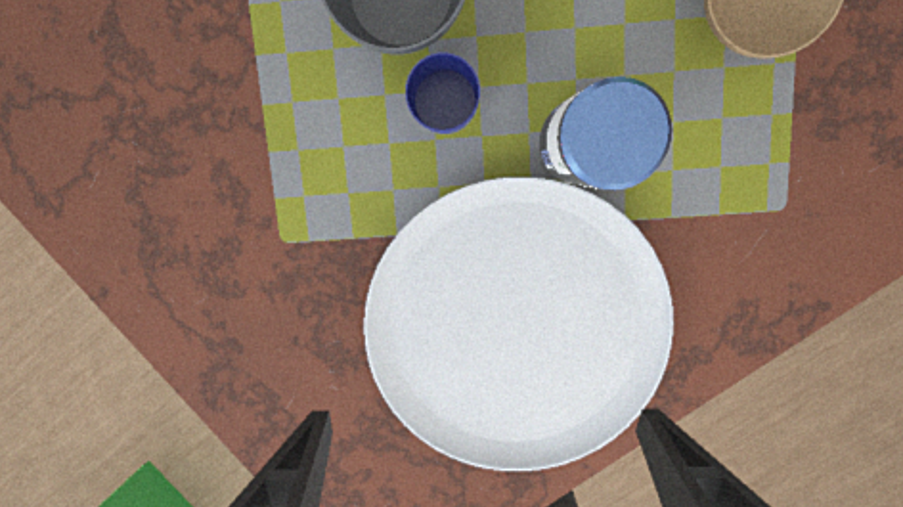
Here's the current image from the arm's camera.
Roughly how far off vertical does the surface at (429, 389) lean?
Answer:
~90 degrees.
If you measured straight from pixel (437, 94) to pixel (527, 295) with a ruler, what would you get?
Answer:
~197 mm.
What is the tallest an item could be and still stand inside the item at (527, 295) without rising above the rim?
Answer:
~15 mm.
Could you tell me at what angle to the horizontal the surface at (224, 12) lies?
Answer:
~0 degrees.
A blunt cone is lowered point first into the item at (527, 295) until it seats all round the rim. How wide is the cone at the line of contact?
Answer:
~274 mm.
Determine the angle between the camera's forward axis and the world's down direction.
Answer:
~10 degrees.
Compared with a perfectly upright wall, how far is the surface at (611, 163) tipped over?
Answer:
~90 degrees.
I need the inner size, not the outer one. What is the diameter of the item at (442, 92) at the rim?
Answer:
~55 mm.
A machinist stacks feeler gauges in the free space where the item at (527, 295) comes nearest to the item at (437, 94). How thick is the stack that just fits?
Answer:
~47 mm.
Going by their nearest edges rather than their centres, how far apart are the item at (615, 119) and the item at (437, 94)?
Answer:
~58 mm.
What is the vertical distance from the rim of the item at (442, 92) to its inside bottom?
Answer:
~54 mm.
